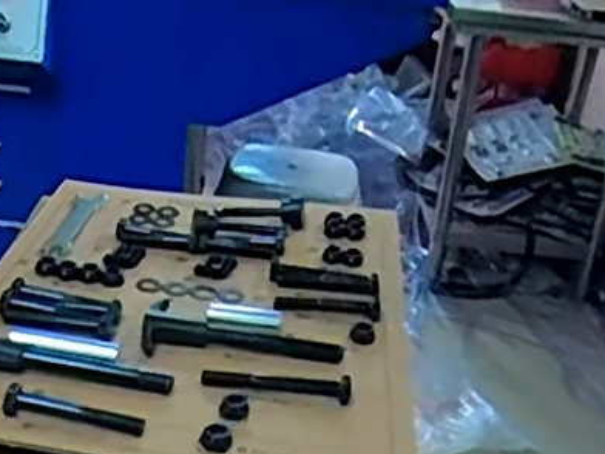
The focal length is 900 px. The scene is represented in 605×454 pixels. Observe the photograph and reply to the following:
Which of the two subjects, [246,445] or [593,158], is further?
[593,158]

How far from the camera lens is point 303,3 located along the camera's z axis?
1548 mm

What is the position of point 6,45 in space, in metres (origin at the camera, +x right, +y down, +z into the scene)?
(-0.477, -0.293, 1.455)

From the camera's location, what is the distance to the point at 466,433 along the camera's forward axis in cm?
187.0

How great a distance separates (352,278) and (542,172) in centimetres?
188.3

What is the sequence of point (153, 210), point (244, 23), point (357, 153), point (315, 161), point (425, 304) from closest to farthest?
point (153, 210) → point (244, 23) → point (315, 161) → point (425, 304) → point (357, 153)

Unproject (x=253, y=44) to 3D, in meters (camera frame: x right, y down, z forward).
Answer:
(-0.090, -0.338, 1.679)

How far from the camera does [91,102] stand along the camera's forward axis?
178.1 cm

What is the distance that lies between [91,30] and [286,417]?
1.302 m

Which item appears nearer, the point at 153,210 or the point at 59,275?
the point at 59,275

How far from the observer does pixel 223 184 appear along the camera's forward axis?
76.76 inches

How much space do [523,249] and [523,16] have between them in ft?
2.326

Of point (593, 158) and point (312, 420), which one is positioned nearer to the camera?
point (312, 420)

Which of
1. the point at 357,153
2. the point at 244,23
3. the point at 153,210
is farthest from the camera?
the point at 357,153

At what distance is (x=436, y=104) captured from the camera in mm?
2775

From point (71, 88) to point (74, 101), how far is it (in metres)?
0.028

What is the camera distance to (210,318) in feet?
1.970

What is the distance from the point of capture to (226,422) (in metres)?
0.504

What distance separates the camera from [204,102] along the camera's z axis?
5.946 feet

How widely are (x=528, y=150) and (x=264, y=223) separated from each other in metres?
1.924

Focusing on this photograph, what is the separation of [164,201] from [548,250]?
1920mm

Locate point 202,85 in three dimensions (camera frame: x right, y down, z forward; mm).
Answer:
(-195, -276, 1771)

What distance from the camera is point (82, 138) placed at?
1816mm
